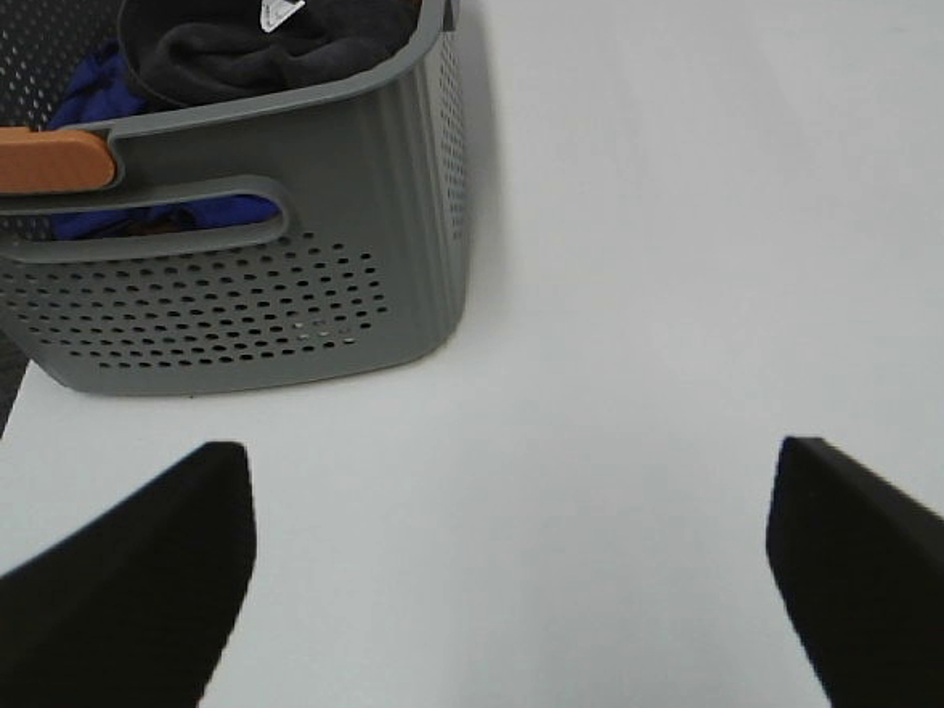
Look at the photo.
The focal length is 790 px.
Which ways, and how much each, should the gripper shift so its fingertips land on the orange handle grip seen at (55,159)?
157 millimetres to the left / 15 millimetres up / 178 millimetres forward
Along the line the hand is pointing, how far ahead of the fingertips does the grey perforated basket seen at (320,281) lie?
roughly 246 millimetres
Is the fingertip distance to the towel seen at (243,40) shorter than 200 millimetres? Write 1 for yes and 0 for no.
0
Need to know: does aligning with the grey perforated basket seen at (320,281) require a leftward move of the jaws? Write 1 for yes and 0 for no.
1
